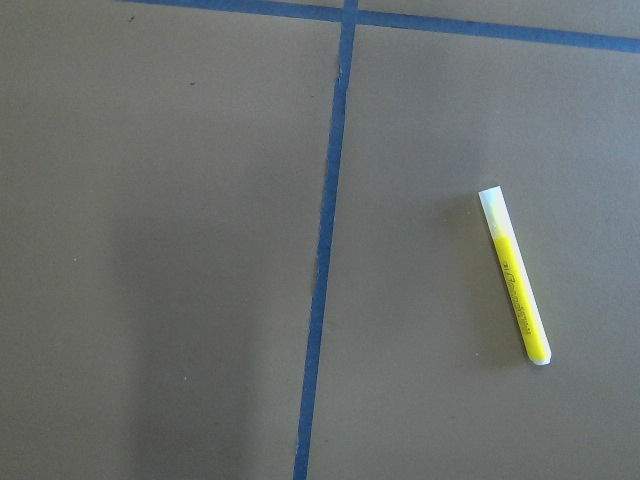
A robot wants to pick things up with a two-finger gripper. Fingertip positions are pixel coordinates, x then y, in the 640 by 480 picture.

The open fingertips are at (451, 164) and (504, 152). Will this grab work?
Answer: No

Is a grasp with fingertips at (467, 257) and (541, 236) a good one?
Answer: Yes

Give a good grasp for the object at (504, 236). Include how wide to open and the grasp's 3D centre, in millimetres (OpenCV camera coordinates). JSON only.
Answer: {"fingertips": [[488, 283], [538, 268]], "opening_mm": 37, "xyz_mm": [140, 27, 336]}

